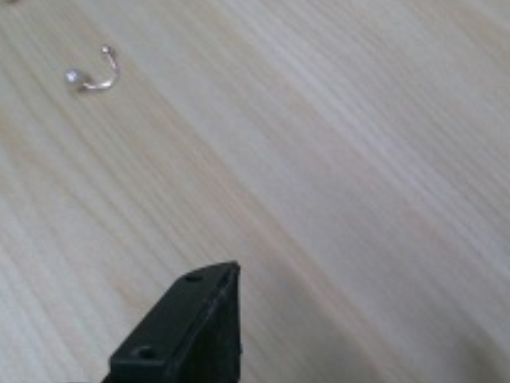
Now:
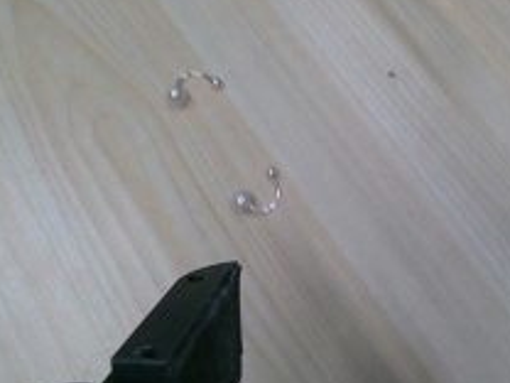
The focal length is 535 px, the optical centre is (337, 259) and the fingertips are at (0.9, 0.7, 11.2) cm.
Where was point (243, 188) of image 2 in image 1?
[76, 67]
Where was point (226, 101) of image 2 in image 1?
out of view
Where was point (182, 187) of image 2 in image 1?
[15, 77]
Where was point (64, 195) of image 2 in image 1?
out of view
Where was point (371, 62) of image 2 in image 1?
out of view
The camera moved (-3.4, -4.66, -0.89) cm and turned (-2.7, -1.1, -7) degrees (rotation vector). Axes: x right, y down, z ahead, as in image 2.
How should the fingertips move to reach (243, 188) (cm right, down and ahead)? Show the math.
Match in image 1: (76, 67)
Lens distortion: small
With the camera's turn undone = (76, 67) rotated by (2.7, 1.1, 7) degrees = (111, 10)
Disparity in y = 10 - 188 = -178 px
Pixels from centre = 10 - 259 = -249 px
Depth = (focal length * move down - pixels from centre * move ahead) / disparity = (535 * (-4.66) - (-249) * (-0.89)) / (-178) = (-2493.1 - 221.61) / (-178) = -2714.71 / (-178) = 15.3 cm
Right of the camera = (x - centre x) * depth / focal length = (243 - 337) * 15.3 / 535 = -2.7 cm
Down from the camera = (y - centre y) * depth / focal length = (188 - 259) * 15.3 / 535 = -2.0 cm
Offset = (right, down, depth) - fingertips = (-2.7, -2.0, 15.3) - (0.9, 0.7, 11.2) = (-3.6, -2.7, 4.1) cm
Would the fingertips close on that exact spot? no
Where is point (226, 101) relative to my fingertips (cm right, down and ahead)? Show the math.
Match in image 1: out of view, so can't triangulate
Estimated depth ~ 16.0 cm
Right of the camera = (x - centre x) * depth / focal length = (226 - 337) * 16.0 / 535 = -3.3 cm
Down from the camera = (y - centre y) * depth / focal length = (101 - 259) * 16.0 / 535 = -4.7 cm
Offset = (right, down, depth) - fingertips = (-3.3, -4.7, 16.0) - (0.9, 0.7, 11.2) = (-4.2, -5.4, 4.8) cm
Would the fingertips close on that exact spot? no
